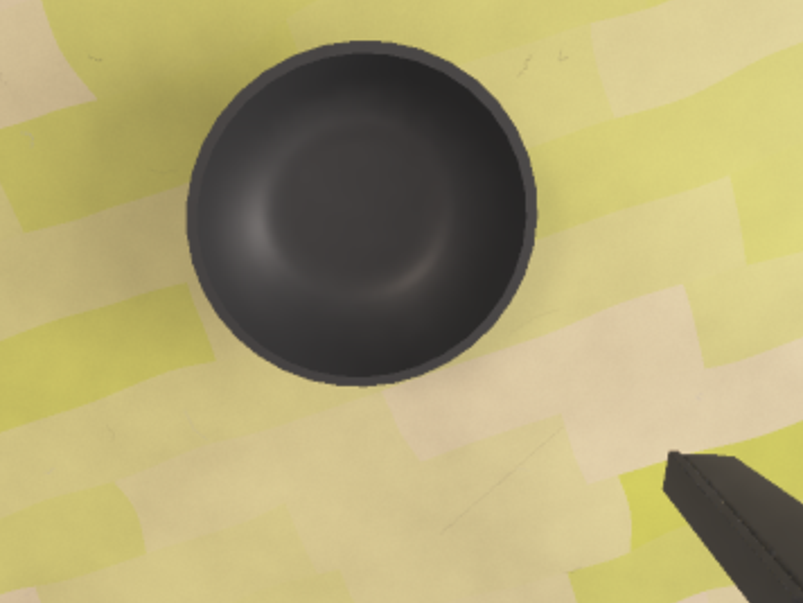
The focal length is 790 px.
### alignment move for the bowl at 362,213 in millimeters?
right by 14 mm / up by 3 mm

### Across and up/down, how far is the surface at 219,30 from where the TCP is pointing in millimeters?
left by 27 mm / up by 54 mm

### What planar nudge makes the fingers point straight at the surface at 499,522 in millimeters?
right by 63 mm / down by 105 mm

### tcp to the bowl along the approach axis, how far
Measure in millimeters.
141 mm

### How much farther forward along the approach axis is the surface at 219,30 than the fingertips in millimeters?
145 mm

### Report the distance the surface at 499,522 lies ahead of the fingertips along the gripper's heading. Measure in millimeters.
144 mm

